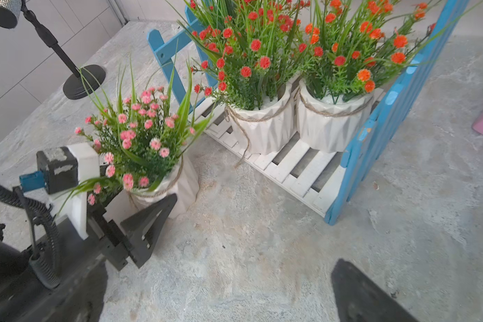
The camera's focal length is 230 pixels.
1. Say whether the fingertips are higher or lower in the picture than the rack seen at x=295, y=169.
lower
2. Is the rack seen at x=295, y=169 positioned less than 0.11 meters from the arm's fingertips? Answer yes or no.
no
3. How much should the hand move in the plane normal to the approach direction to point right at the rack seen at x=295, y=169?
right: 0.104 meters and down: 0.099 meters
